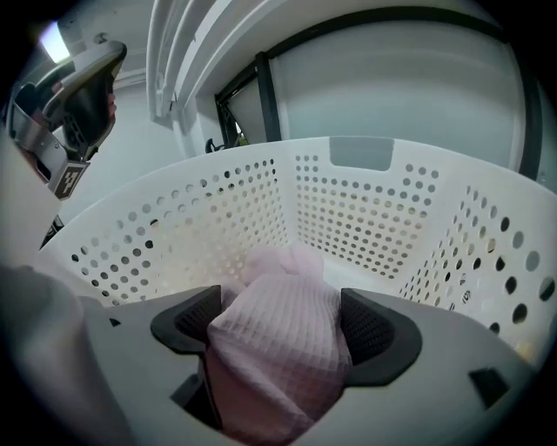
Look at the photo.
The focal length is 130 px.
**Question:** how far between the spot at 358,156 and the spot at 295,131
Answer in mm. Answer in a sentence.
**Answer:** They're about 553 mm apart.

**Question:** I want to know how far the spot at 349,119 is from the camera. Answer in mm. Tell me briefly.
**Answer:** Depth: 627 mm.

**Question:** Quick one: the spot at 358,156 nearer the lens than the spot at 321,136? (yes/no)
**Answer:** yes

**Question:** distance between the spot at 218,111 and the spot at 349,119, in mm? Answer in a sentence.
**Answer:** I get 1615 mm.

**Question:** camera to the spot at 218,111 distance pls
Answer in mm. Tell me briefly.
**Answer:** Approximately 1291 mm.

